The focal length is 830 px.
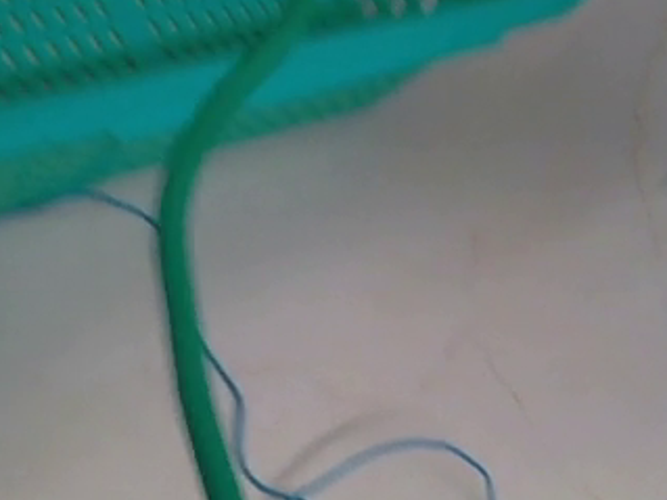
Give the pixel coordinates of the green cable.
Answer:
[187,273]

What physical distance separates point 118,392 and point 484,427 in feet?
0.476

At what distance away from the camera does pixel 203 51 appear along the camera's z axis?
35.7cm

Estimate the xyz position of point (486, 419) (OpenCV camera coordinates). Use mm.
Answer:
(61, 69, 330)

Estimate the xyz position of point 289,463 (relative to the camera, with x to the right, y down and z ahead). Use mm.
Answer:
(-16, 77, 292)

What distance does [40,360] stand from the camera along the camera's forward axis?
0.276 m

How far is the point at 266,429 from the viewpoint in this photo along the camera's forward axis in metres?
0.294

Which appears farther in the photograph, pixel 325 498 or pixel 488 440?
pixel 488 440

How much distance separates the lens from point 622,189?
0.419m

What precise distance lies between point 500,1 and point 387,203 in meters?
0.105

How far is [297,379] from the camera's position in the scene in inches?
12.11

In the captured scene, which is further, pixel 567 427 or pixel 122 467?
pixel 567 427

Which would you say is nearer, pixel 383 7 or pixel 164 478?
pixel 164 478

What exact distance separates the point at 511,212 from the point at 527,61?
0.095 m

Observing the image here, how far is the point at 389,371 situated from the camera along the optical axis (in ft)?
1.063

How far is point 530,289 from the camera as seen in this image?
0.368 metres

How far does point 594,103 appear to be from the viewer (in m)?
0.440

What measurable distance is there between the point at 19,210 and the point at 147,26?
103 mm
